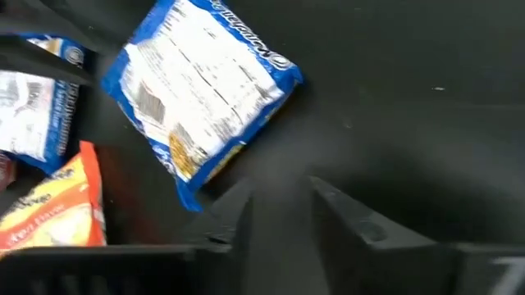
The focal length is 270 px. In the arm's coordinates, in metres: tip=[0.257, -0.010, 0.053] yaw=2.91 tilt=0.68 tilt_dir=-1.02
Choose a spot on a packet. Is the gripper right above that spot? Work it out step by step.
Packet: at (198, 82)
Going straight down, the gripper lands at: (326, 186)
Error right in the picture ≈ -0.072 m
Error up in the picture ≈ 0.066 m
Picture right, in the arm's axes = (cos(yaw), sin(yaw)) = (cos(2.91), sin(2.91)) = (-0.973, 0.230)
Picture up, in the arm's axes = (-sin(yaw), cos(yaw)) = (-0.230, -0.973)
Move = error right × picture right + error up × picture up = -0.072 × (-0.973, 0.230) + 0.066 × (-0.230, -0.973) = (0.055, -0.081) m
Goal = tip + move = (0.257, -0.010) + (0.055, -0.081) = (0.312, -0.091) m
Length of the move = √(0.055² + (-0.081)²) = 0.098 m
Lined up (within 0.02 m)? 0.098 ≥ 0.02, so no
